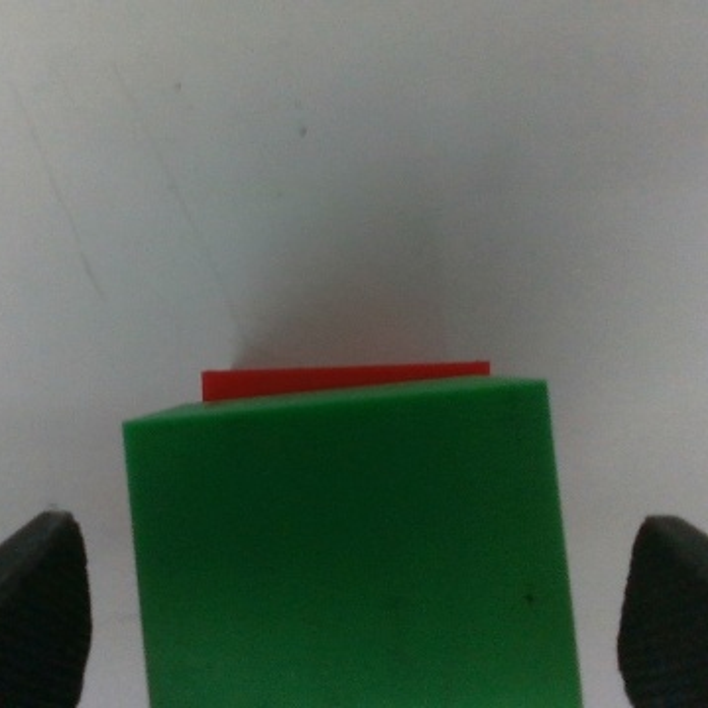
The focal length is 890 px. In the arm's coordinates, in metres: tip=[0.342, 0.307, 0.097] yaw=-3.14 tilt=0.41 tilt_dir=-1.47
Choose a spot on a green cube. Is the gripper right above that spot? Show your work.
Green cube: at (351, 541)
Going straight down, the gripper lands at: (350, 589)
Error right in the image ≈ 0.000 m
Error up in the image ≈ 0.007 m
Image right, in the arm's axes = (cos(yaw), sin(yaw)) = (cos(-3.14), sin(-3.14)) = (-1.000, -0.002)
Image up, in the arm's axes = (-sin(yaw), cos(yaw)) = (0.002, -1.000)
Move = error right × image right + error up × image up = 0.000 × (-1.000, -0.002) + 0.007 × (0.002, -1.000) = (0.000, -0.007) m
Goal = tip + move = (0.342, 0.307) + (0.000, -0.007) = (0.342, 0.300) m
Distance to move = √(0.000² + (-0.007)²) = 0.007 m
Lined up (within 0.02 m)? 0.007 < 0.02, so yes
